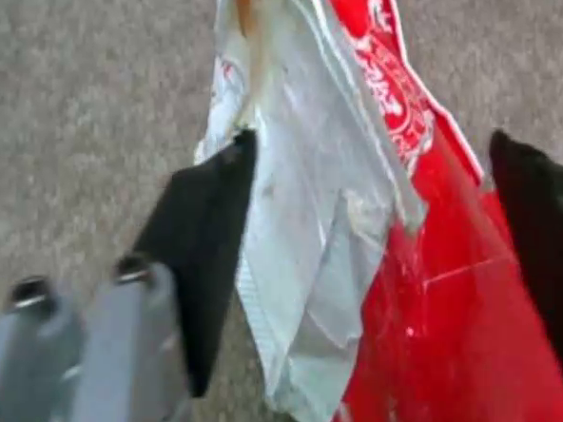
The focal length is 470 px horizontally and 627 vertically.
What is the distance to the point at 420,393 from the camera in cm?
10.0

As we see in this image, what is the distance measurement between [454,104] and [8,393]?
14.3 cm

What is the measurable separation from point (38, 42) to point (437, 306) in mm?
151

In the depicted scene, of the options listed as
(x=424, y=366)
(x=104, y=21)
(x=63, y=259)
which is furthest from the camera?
(x=104, y=21)

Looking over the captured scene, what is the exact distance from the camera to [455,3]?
0.177m

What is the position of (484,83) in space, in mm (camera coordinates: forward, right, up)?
(163, 76, 36)

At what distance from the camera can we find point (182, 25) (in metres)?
0.174

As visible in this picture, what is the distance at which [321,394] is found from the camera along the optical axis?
11.1cm

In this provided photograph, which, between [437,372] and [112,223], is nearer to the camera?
[437,372]

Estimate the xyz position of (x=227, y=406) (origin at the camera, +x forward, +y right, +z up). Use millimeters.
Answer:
(130, -14, -39)

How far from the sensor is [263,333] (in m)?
0.127

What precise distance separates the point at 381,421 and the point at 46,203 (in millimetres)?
110

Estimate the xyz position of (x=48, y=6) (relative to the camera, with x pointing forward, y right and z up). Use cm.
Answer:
(17.7, -8.4, 5.7)

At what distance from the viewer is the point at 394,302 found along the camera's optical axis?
0.331 feet

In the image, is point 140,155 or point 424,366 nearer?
point 424,366

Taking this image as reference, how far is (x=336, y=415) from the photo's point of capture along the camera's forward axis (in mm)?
109

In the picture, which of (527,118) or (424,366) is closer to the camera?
(424,366)

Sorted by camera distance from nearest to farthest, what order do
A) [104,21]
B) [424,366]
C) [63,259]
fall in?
[424,366]
[63,259]
[104,21]

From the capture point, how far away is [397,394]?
0.332ft

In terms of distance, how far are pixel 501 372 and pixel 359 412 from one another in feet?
0.112

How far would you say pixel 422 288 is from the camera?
0.103 metres

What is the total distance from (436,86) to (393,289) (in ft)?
0.278
